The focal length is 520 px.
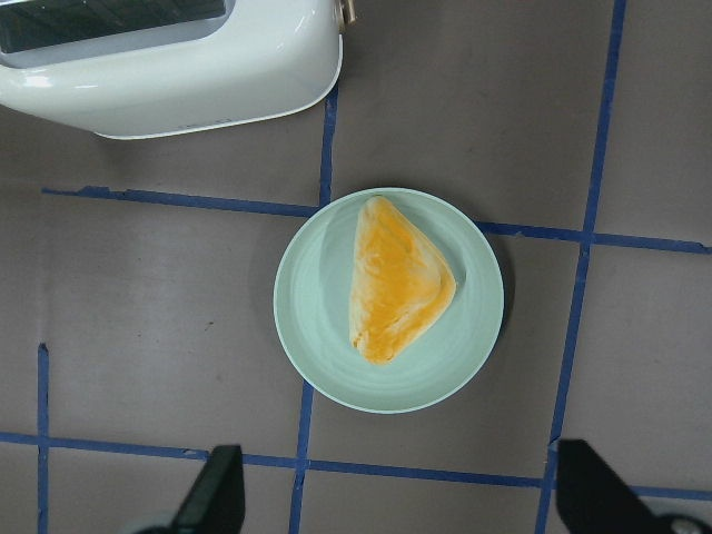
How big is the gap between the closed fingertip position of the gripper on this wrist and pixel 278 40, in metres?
0.23

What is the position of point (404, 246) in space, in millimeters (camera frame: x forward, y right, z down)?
(420, 37, -17)

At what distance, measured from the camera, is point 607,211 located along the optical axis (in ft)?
1.51

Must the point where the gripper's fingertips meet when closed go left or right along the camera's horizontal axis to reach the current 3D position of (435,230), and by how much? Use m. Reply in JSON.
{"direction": "right", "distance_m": 0.056}

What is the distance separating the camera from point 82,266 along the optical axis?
0.46 metres

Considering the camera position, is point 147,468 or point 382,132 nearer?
point 382,132

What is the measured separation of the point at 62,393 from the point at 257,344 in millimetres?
188

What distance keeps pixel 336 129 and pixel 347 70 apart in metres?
0.05

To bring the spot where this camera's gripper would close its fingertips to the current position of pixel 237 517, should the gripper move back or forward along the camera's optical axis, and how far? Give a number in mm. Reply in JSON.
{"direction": "back", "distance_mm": 21}

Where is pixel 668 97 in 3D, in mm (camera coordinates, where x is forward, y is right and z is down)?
(447, 269, -147)

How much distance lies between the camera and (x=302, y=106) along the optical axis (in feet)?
1.39

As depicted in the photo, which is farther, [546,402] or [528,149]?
[546,402]

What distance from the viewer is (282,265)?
440 millimetres

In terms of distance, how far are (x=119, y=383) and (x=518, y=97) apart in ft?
1.45

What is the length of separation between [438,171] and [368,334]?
15.5 centimetres

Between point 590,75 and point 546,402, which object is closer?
point 590,75

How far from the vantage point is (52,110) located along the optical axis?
304 mm

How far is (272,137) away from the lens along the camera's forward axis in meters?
0.45

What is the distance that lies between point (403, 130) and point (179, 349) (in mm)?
282

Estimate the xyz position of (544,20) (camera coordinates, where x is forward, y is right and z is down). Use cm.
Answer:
(43.8, 15.8, -20.9)

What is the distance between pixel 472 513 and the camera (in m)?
0.50

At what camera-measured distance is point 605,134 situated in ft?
1.48

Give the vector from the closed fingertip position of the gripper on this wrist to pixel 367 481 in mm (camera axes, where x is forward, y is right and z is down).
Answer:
(334, -3, 147)

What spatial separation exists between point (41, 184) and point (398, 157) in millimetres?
315

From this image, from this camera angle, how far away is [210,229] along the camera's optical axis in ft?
1.51
